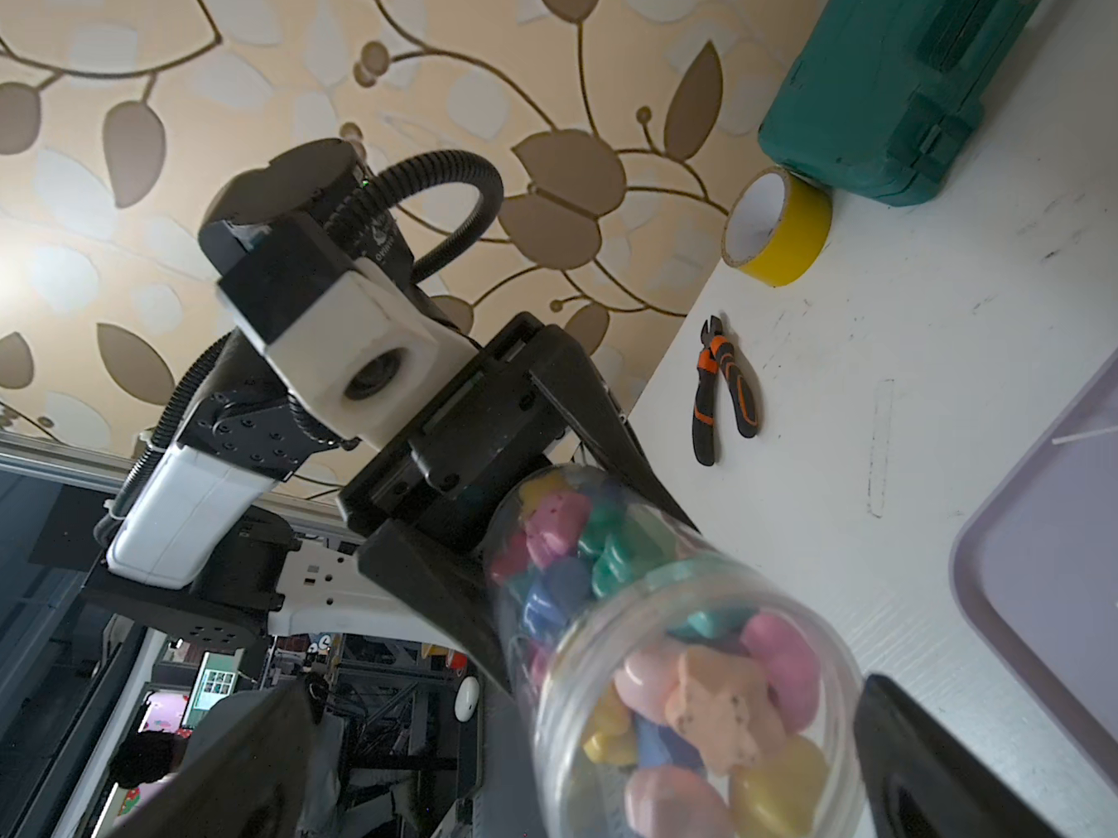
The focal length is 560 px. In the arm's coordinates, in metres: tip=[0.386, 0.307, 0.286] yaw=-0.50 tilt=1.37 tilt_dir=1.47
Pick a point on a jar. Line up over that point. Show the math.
Jar: at (734, 744)
Where the gripper would land: (595, 718)
Offset right in the image ≈ 0.006 m
Offset up in the image ≈ -0.002 m
Image right, in the arm's axes = (cos(yaw), sin(yaw)) = (cos(-0.50), sin(-0.50)) = (0.878, -0.479)
Image up, in the arm's axes = (-sin(yaw), cos(yaw)) = (0.479, 0.878)
Move = offset right × image right + offset up × image up = 0.006 × (0.878, -0.479) + (-0.002) × (0.479, 0.878) = (0.004, -0.005) m
Target = tip + move = (0.386, 0.307) + (0.004, -0.005) = (0.390, 0.302) m
Length of the move = √(0.004² + (-0.005)²) = 0.006 m
Lined up to begin with (within 0.02 m)? 0.006 < 0.02, so yes
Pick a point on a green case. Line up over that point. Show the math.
Green case: at (872, 116)
Where the gripper would land: (595, 718)
Offset right in the image ≈ 0.022 m
Offset up in the image ≈ 0.362 m
Image right, in the arm's axes = (cos(yaw), sin(yaw)) = (cos(-0.50), sin(-0.50)) = (0.878, -0.479)
Image up, in the arm's axes = (-sin(yaw), cos(yaw)) = (0.479, 0.878)
Move = offset right × image right + offset up × image up = 0.022 × (0.878, -0.479) + 0.362 × (0.479, 0.878) = (0.193, 0.307) m
Target = tip + move = (0.386, 0.307) + (0.193, 0.307) = (0.579, 0.614) m
Length of the move = √(0.193² + 0.307²) = 0.363 m
Lined up to begin with (within 0.02 m)? 0.363 ≥ 0.02, so no
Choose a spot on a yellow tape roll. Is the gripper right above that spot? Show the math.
Yellow tape roll: at (778, 227)
Where the gripper would land: (595, 718)
Offset right in the image ≈ -0.076 m (measured parallel to the ground, though from here the point appears right of the landing spot)
Offset up in the image ≈ 0.373 m
Image right, in the arm's axes = (cos(yaw), sin(yaw)) = (cos(-0.50), sin(-0.50)) = (0.878, -0.479)
Image up, in the arm's axes = (-sin(yaw), cos(yaw)) = (0.479, 0.878)
Move = offset right × image right + offset up × image up = -0.076 × (0.878, -0.479) + 0.373 × (0.479, 0.878) = (0.112, 0.364) m
Target = tip + move = (0.386, 0.307) + (0.112, 0.364) = (0.498, 0.671) m
Length of the move = √(0.112² + 0.364²) = 0.381 m
Lined up (within 0.02 m)? 0.381 ≥ 0.02, so no
